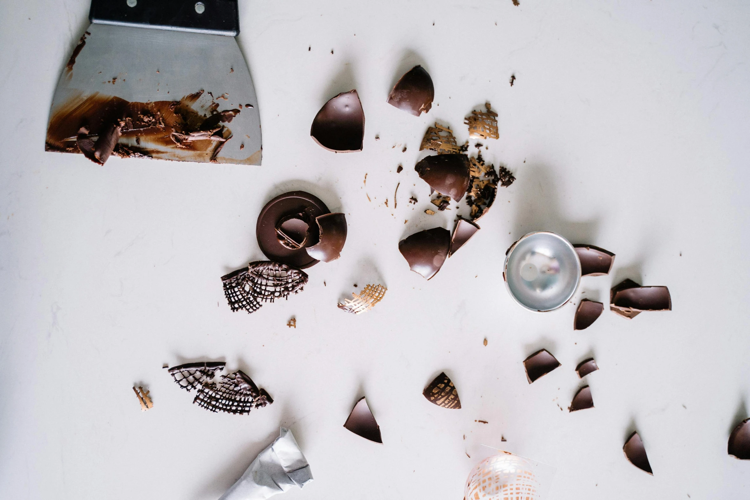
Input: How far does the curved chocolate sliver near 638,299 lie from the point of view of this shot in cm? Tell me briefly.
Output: 23.8 centimeters.
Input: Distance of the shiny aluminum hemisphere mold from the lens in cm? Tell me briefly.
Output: The depth is 22.8 centimeters.
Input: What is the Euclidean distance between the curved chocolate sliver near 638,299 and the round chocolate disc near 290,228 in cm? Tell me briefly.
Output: About 18.7 centimeters apart.
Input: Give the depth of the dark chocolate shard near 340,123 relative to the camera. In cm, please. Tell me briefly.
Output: Looks like 22.4 centimeters.
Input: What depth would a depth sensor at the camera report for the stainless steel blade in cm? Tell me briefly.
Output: I'd estimate 21.8 centimeters.
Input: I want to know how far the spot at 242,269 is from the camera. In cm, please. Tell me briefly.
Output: Estimated at 22.6 centimeters.
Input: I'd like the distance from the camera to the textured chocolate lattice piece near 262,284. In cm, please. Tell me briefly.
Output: It's roughly 22.6 centimeters from the lens.
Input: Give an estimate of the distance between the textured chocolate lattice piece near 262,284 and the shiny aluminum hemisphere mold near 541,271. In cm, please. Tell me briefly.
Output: ~14.2 centimeters
